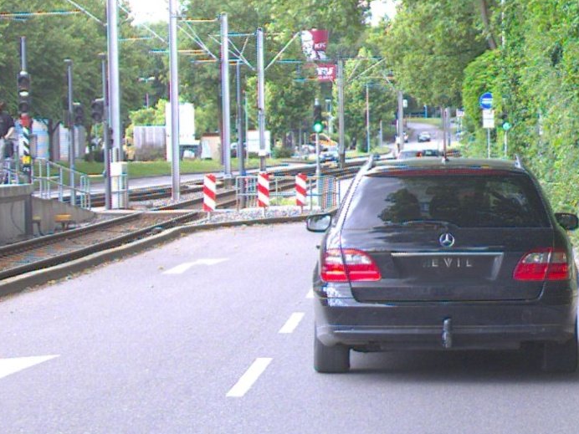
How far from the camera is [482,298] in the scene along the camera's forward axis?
18.2 m

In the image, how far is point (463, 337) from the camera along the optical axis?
1810cm

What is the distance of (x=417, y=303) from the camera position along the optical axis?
18077mm

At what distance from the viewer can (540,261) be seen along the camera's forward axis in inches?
711

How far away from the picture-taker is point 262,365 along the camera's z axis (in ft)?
67.3

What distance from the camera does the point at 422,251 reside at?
59.2ft

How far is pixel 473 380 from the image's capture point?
62.5ft
